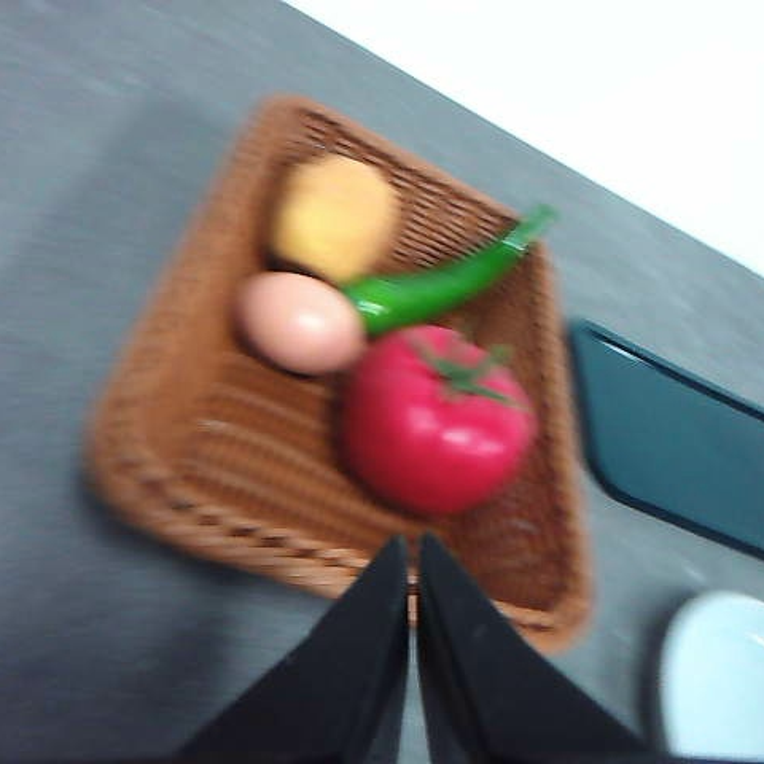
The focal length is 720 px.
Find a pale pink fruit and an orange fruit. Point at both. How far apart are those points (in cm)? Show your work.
Pale pink fruit: pixel (300, 319), depth ≈ 32.4 cm
Orange fruit: pixel (336, 215), depth ≈ 35.7 cm
Difference in the image plane ≈ 5.6 cm
Depth difference = 35.7 - 32.4 = 3.3 cm
Distance = sqrt(difference in the image plane^2 + depth difference^2) = sqrt(5.6^2 + 3.3^2) = 6.5 cm
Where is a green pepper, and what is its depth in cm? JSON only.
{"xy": [441, 282], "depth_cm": 41.1}
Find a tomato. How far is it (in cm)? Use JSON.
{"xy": [435, 419], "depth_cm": 28.9}
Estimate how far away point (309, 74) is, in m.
0.59
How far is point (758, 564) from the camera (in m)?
0.48
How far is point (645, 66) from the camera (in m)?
0.67
